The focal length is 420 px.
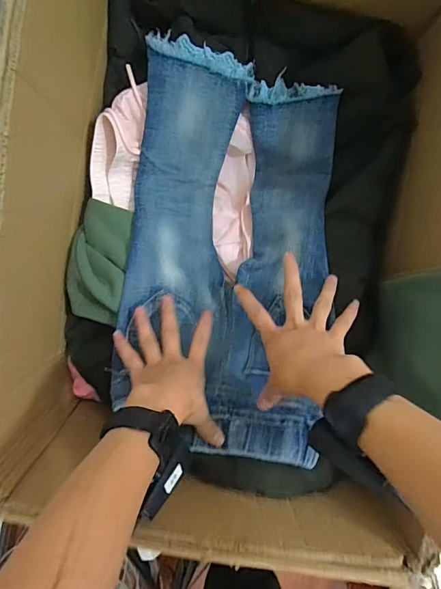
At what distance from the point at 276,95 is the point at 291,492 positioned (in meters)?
0.508

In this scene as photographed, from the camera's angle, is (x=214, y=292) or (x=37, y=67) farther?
(x=214, y=292)

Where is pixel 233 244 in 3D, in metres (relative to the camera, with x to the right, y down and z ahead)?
(0.019, -0.073, 0.611)

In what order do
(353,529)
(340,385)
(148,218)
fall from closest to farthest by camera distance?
(340,385) → (353,529) → (148,218)

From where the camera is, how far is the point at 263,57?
1.877 ft

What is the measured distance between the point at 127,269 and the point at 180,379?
0.607 feet

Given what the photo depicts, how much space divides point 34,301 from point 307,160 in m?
0.410

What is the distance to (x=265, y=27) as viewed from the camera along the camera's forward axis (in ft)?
1.799

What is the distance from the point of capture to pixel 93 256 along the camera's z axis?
1.693 ft

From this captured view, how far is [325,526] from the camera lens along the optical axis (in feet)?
1.391

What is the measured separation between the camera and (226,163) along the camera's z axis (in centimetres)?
62.2

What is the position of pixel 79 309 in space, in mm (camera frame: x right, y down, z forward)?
(-179, 19, 529)

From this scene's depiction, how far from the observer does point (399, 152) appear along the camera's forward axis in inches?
21.78

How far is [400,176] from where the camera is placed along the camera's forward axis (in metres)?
0.563

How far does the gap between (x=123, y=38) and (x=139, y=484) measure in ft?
1.732

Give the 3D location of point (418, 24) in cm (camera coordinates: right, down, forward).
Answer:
(22.7, -30.9, 48.0)

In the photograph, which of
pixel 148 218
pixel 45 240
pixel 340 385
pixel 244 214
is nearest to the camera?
pixel 340 385

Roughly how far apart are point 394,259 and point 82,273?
0.408 meters

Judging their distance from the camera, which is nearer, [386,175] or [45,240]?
[45,240]

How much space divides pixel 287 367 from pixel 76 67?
15.83 inches

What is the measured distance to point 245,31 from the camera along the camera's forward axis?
1.818 feet

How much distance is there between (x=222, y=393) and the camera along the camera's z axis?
1.589ft

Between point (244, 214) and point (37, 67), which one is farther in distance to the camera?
point (244, 214)
